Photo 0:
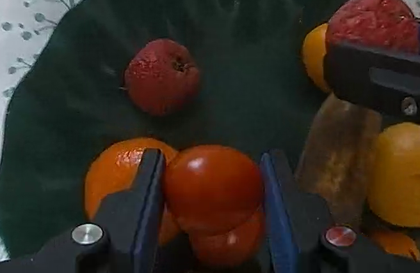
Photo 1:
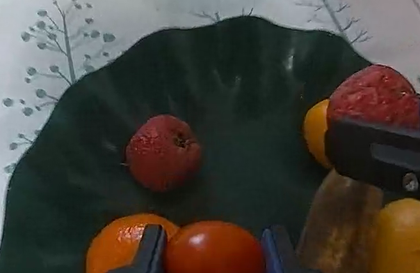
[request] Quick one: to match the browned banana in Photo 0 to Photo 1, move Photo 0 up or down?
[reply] Down.
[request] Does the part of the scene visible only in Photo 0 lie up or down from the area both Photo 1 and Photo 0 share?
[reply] Down.
